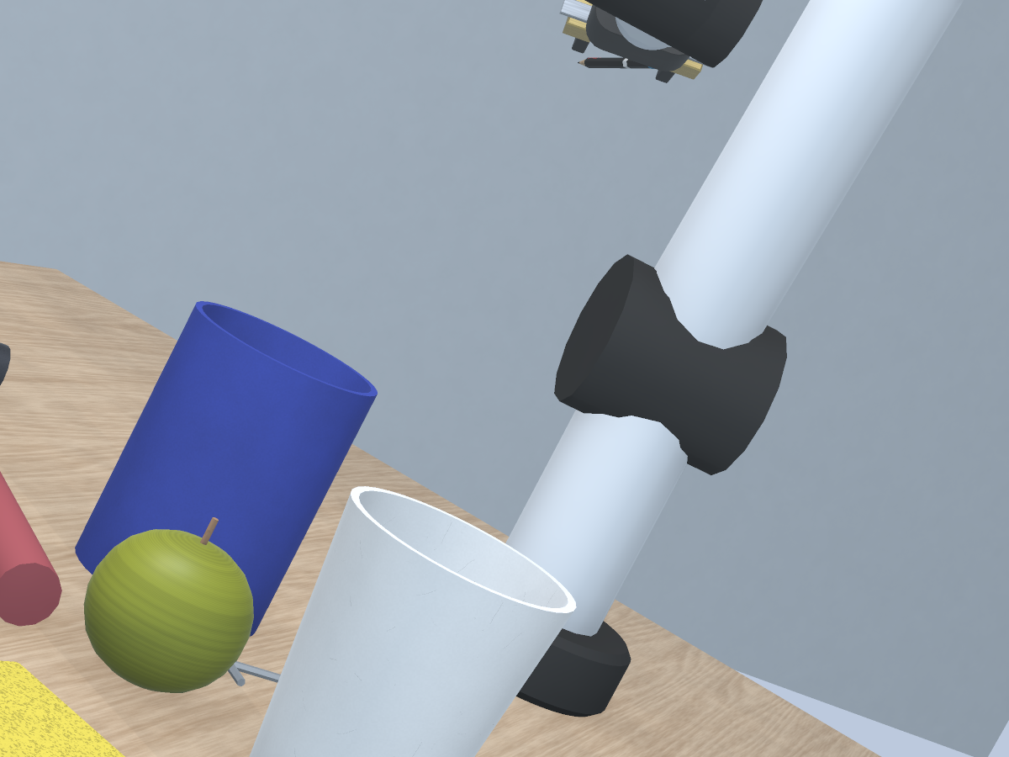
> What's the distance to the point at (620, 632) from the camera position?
about 48.0 inches
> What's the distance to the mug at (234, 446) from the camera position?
about 32.4 inches
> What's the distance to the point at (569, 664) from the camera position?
about 38.4 inches
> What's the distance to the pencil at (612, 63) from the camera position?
about 57.7 inches
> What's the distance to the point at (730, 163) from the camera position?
about 37.8 inches
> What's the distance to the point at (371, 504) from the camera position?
about 26.8 inches
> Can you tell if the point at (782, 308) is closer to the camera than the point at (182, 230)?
nope
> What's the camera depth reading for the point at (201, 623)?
about 28.6 inches
